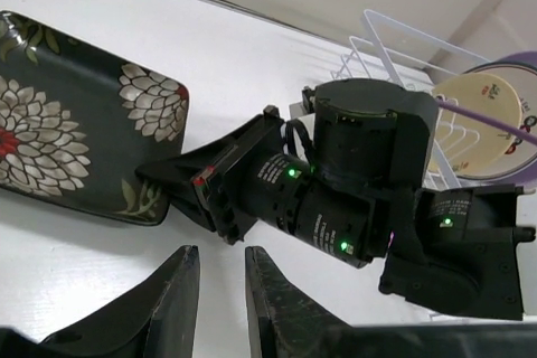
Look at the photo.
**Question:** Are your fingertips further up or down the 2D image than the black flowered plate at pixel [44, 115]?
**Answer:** Down

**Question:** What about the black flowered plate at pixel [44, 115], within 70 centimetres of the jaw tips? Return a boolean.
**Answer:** True

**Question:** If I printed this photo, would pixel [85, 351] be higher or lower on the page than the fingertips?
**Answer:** Lower

